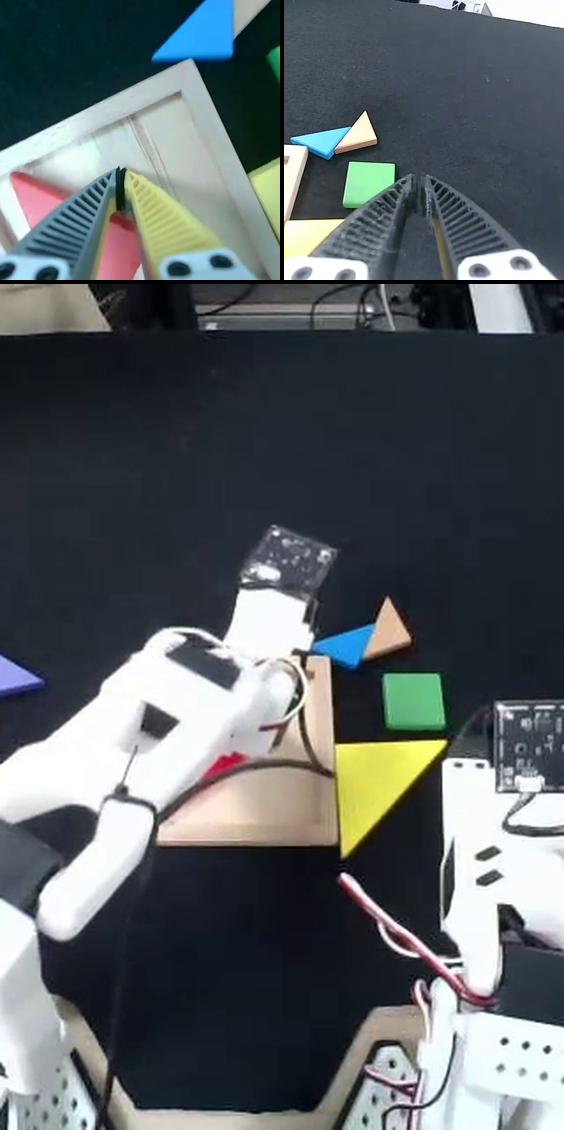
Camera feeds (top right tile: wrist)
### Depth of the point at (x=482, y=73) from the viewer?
0.286 metres

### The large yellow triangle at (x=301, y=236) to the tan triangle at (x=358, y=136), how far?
0.079 metres

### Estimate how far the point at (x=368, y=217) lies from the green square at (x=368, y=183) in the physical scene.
0.092 metres

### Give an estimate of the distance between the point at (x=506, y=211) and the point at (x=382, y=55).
0.196 metres

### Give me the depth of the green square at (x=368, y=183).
0.190 metres

